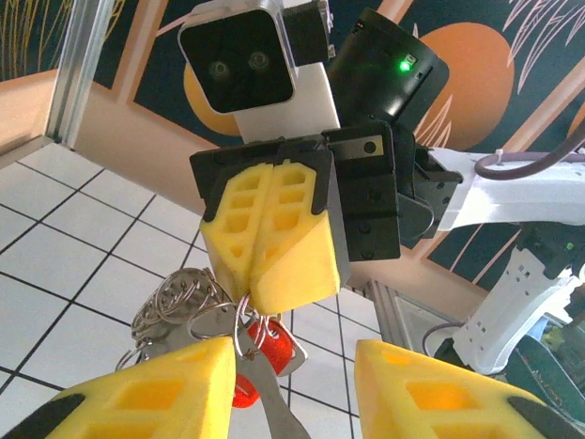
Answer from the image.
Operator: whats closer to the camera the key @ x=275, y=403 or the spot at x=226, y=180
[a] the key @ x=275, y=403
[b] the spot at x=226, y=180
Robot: a
